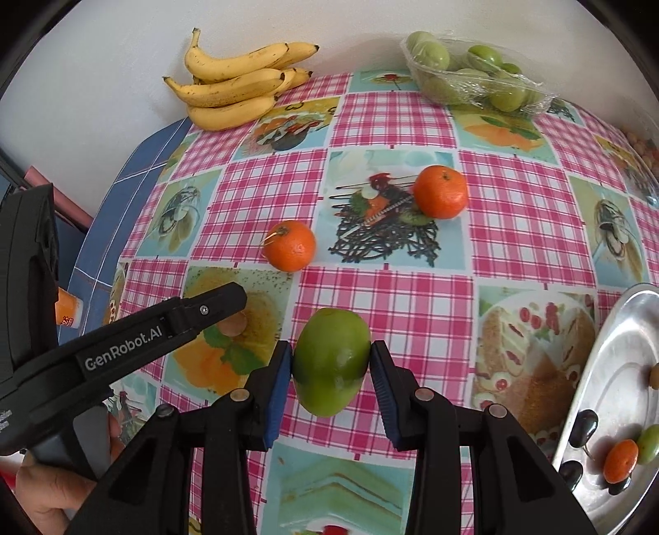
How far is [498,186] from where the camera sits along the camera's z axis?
0.547 ft

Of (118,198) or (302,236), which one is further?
(118,198)

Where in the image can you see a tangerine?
(621,461)

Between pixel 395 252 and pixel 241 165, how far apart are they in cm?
20.0

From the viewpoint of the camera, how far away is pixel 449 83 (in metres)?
0.175

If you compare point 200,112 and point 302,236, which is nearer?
point 302,236

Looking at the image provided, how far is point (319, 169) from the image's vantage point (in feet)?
0.717

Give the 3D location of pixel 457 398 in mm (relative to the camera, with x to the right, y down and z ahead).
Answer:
(81, 72, 131)

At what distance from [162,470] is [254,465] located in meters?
0.139

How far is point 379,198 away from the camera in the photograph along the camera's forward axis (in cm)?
19.3

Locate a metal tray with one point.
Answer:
[618, 350]

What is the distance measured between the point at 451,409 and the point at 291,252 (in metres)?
0.134

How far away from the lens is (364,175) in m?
0.203

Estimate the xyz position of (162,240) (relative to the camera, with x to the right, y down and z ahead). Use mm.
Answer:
(-199, -51, 253)

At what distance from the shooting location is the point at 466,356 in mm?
138

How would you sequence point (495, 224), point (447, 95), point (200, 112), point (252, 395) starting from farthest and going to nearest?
point (200, 112) → point (447, 95) → point (495, 224) → point (252, 395)

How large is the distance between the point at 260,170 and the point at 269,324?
0.532ft

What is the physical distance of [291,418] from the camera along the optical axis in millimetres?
153

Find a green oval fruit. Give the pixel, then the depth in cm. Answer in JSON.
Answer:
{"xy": [332, 362], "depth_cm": 10.3}

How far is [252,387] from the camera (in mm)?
80
